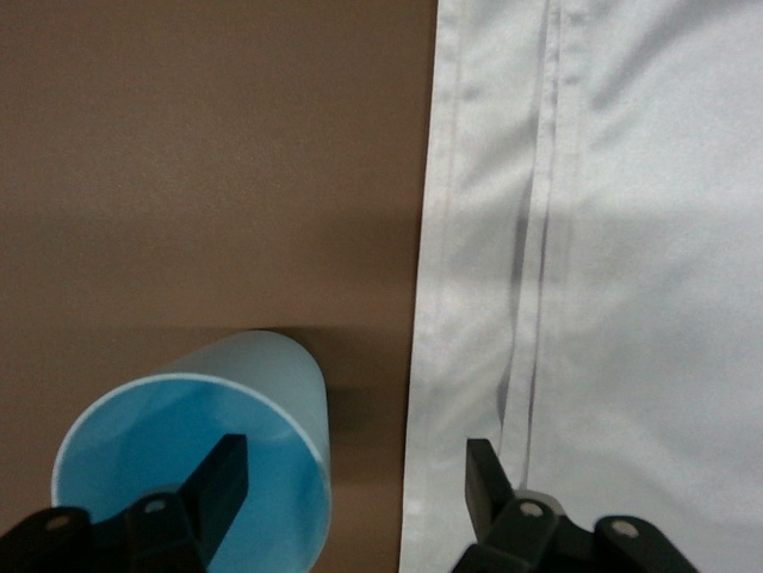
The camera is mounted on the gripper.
The approach-axis offset between the TCP and the cloth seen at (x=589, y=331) is 4.4 cm.
To touch the blue cup, the robot must shift its gripper 2.5 cm left, 4.0 cm up and 3.5 cm back.
To reach the cloth, the hand has to go right.
To face the cloth head-on, the arm should shift in its camera frame up.
